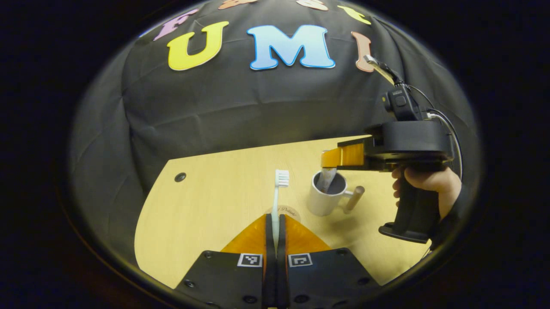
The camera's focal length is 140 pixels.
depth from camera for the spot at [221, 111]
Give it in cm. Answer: 54.8cm
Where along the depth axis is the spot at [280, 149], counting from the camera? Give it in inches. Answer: 23.9in
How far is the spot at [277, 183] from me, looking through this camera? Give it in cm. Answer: 15.0cm
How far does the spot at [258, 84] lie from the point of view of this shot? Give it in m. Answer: 0.508m
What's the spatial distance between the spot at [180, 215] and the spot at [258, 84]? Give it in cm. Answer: 63.8cm
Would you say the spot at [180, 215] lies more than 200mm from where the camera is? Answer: Yes
